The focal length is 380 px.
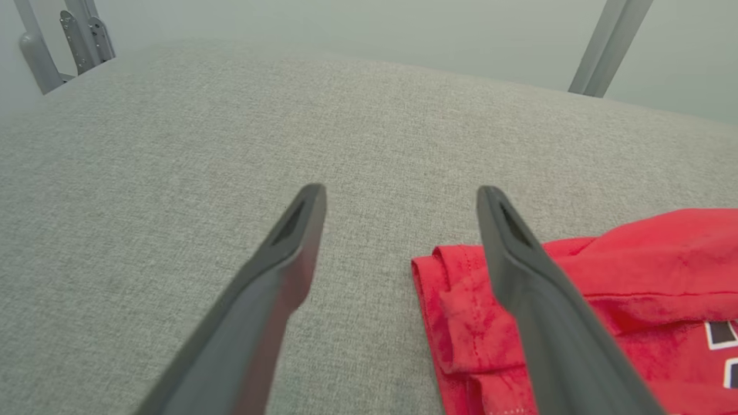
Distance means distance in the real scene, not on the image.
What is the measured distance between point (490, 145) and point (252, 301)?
25.9 centimetres

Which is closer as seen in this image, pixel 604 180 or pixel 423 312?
pixel 423 312

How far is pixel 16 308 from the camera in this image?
7.17 inches

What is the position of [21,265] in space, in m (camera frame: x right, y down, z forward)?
(-0.180, 0.030, 0.197)

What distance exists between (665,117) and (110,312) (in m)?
0.513

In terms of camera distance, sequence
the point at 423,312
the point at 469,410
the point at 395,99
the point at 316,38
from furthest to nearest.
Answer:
the point at 316,38 > the point at 395,99 > the point at 423,312 > the point at 469,410

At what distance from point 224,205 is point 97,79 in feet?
0.796

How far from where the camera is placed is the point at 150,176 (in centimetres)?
24.5

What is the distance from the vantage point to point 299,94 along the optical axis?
331mm

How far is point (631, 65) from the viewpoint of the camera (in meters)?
0.637

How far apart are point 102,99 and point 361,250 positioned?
0.894ft

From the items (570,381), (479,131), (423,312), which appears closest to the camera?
(570,381)

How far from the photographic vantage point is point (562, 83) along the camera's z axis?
2.229 feet

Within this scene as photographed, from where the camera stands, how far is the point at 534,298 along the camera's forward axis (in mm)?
74

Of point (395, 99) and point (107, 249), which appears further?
point (395, 99)

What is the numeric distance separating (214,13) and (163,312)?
2.369 ft

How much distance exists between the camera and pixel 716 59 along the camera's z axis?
1.961 feet

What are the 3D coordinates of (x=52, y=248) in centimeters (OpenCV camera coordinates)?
(-17.0, 2.2, 20.5)

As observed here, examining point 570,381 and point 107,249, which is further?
point 107,249

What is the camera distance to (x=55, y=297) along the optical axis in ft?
0.612

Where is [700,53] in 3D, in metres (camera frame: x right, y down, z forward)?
(0.584, -0.269, 0.598)

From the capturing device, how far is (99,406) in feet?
0.522
